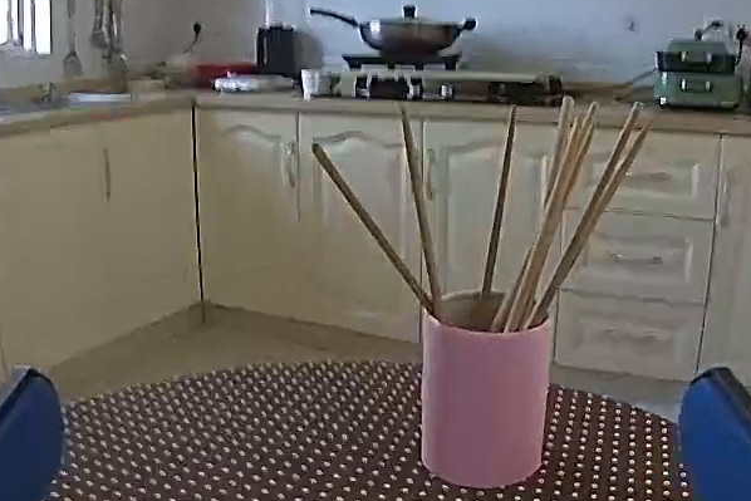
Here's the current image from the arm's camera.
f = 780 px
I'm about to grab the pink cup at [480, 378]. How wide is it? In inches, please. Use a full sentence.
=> The width of the pink cup at [480, 378] is 3.0 in.
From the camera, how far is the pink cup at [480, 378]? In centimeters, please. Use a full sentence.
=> From the lens, the pink cup at [480, 378] is about 42.6 cm away.
